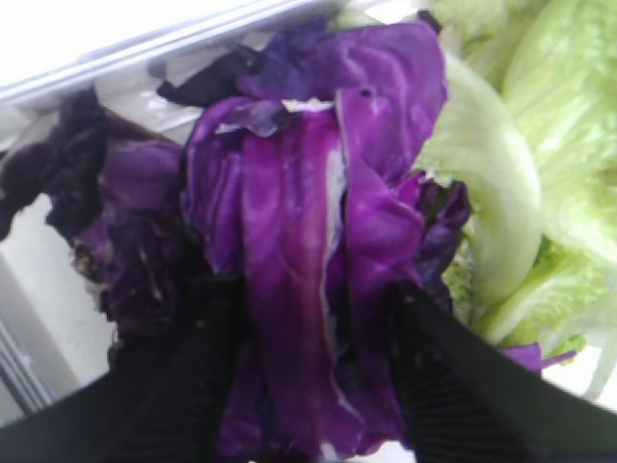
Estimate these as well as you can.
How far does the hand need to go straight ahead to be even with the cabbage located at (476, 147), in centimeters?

0.9

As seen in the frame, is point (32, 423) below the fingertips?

yes

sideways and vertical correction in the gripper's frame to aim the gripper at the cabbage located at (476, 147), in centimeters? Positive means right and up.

(4.0, 4.2)

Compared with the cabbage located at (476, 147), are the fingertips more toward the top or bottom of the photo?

bottom

